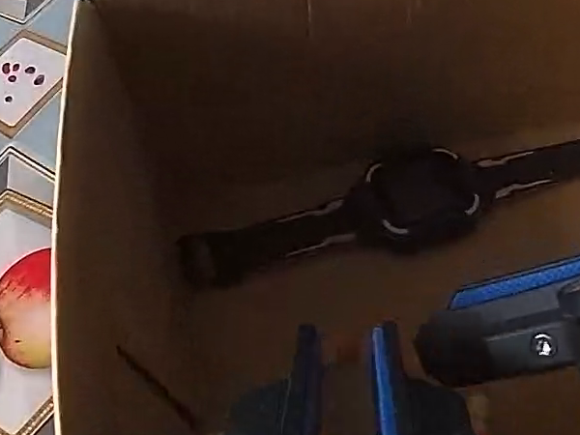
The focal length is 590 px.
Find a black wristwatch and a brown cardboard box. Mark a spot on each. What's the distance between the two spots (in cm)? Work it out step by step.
Black wristwatch: pixel (416, 198), depth ≈ 23.7 cm
Brown cardboard box: pixel (233, 94), depth ≈ 21.4 cm
Gap across the image ≈ 7.9 cm
Depth gap = 23.7 − 21.4 = 2.3 cm
Distance = √(gap across the image² + depth gap²) = √(7.9² + 2.3²) = 8.2 cm
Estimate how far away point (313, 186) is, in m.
0.25
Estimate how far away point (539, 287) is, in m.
0.13
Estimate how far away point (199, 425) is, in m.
0.19
